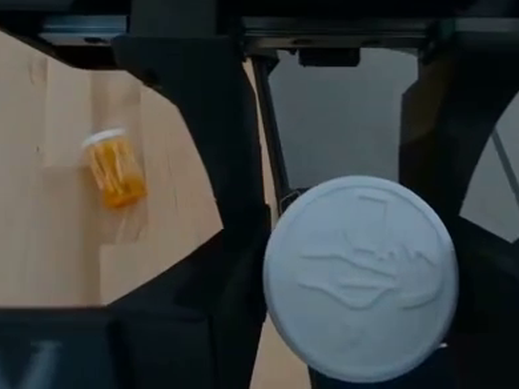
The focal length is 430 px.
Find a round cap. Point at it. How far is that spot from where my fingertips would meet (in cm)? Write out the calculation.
Where the fingertips would meet: pixel (350, 228), depth ≈ 11.0 cm
Round cap: pixel (358, 264), depth ≈ 8.9 cm
Forward = object depth − fingertip depth = 8.9 − 11.0 = -2.1 cm
Right of the fingertips ≈ 0.0 cm
Down from the fingertips ≈ 0.4 cm
Distance = √(forward² + right² + down²) = √((-2.1)² + 0.0² + 0.4²) = 2.1 cm
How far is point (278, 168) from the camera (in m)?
0.55
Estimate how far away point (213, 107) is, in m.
0.12
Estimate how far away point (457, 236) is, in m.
0.09
